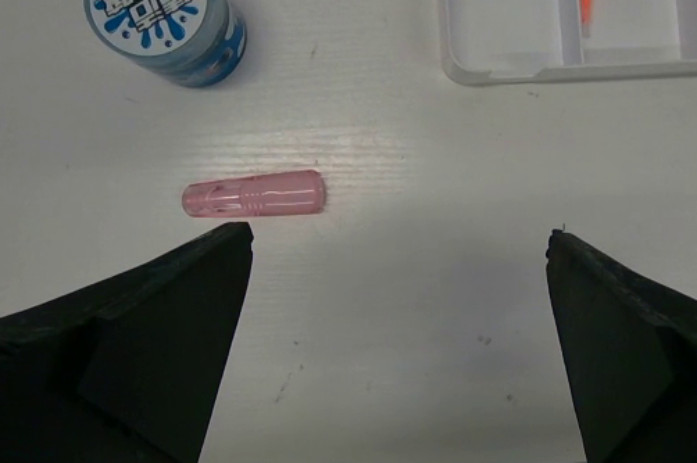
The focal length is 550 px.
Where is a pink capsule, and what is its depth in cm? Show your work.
Pixel: (253, 196)
Edge pixels: (182, 203), (326, 190)
Size in the image = √((326 - 182)² + (203 - 190)²) = 145 px
True size ≈ 8.7 cm
Distance = focal length × true size / size in the image = 550 × 8.7 / 145 = 33.0 cm
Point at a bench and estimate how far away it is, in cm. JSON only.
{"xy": [418, 160], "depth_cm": 34.7}
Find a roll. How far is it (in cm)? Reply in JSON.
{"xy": [161, 9], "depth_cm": 27.1}
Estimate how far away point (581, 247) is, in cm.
12.3
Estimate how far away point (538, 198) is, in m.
0.351
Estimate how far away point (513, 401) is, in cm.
34.5
